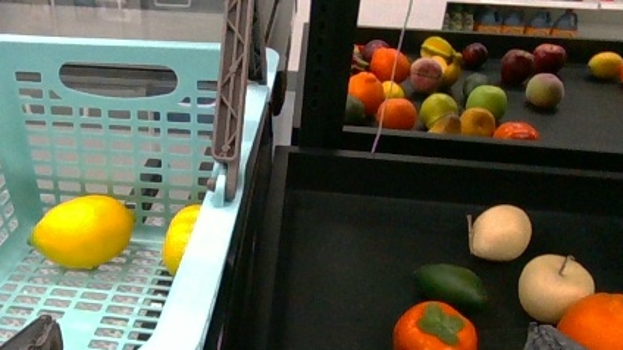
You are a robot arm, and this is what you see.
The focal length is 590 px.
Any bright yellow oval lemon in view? yes
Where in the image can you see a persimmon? (434, 341)
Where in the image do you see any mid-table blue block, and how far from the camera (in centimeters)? I don't see any mid-table blue block in this image.
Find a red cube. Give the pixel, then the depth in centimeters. I'd need a view that shows the red cube, and this one doesn't.
